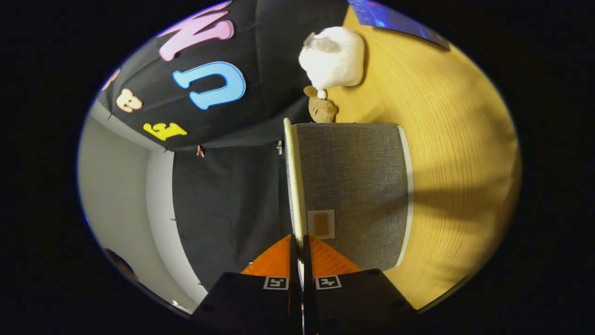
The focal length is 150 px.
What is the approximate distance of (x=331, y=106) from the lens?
454mm

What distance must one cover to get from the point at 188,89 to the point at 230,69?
238mm

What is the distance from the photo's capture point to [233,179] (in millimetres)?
1056

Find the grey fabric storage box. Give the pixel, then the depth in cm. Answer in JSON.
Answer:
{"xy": [358, 186], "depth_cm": 16.9}

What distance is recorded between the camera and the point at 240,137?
1.035 meters

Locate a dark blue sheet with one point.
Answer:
[395,21]

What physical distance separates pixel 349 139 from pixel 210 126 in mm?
988

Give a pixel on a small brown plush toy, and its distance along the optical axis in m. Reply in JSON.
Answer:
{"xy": [322, 110], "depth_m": 0.487}

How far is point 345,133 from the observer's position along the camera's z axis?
0.172 m

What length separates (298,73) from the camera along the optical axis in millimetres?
502

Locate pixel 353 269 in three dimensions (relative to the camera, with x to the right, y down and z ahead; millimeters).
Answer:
(35, 73, 79)

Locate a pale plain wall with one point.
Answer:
(116, 186)

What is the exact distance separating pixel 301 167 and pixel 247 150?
1.029m

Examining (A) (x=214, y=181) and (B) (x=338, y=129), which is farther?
(A) (x=214, y=181)

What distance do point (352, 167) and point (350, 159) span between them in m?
0.011

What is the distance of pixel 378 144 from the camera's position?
0.178m

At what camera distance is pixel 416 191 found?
0.594 ft

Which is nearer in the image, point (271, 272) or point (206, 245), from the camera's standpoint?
point (271, 272)

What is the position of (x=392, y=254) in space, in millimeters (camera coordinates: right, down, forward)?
(142, 146, 174)

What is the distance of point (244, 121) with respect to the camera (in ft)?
2.833

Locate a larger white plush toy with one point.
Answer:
[332,56]

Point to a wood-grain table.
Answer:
(455, 153)
